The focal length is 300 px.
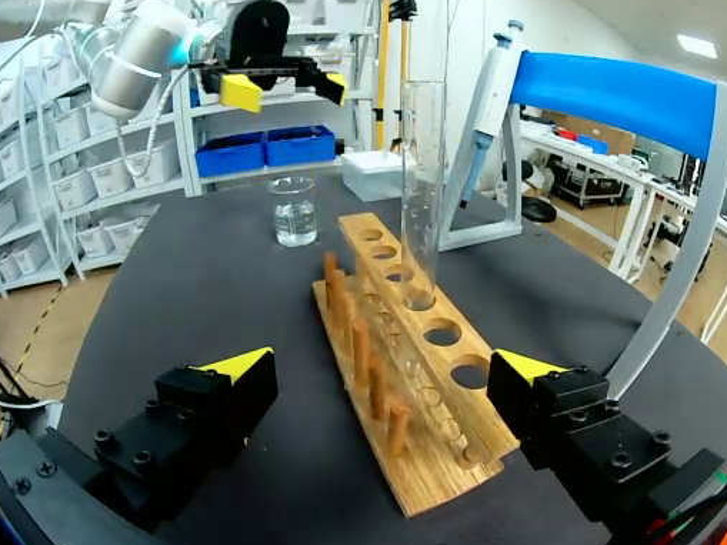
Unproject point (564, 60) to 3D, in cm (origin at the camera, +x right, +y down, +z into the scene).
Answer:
(19.2, -20.2, 18.7)

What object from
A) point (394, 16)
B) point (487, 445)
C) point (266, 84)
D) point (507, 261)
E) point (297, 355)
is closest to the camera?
point (487, 445)

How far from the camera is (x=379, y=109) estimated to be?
156.1cm

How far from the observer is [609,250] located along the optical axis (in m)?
1.836

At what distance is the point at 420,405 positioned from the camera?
19.3 centimetres

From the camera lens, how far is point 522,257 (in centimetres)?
37.4

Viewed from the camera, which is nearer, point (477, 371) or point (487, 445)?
point (487, 445)

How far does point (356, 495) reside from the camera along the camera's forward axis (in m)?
0.152

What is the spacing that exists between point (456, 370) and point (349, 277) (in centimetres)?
15.1

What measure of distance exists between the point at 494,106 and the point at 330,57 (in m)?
1.514

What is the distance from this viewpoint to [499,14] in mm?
1868

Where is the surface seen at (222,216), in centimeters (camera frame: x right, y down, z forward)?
(-26.4, -9.9, 50.9)

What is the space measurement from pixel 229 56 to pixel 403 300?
310 millimetres

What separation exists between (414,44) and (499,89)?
7.711 feet

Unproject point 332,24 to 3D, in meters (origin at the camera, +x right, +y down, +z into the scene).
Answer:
(-0.215, -1.424, 1.308)

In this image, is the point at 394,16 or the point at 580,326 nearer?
the point at 580,326

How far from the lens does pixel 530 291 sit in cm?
31.2

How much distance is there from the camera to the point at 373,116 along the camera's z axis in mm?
1606

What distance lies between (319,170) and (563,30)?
3.333m

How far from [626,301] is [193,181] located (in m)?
1.962

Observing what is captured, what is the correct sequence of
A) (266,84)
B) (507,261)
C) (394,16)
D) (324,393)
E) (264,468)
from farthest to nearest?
(394,16) > (507,261) > (266,84) > (324,393) > (264,468)

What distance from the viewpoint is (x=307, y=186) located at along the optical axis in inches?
15.52

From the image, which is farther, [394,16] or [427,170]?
[394,16]
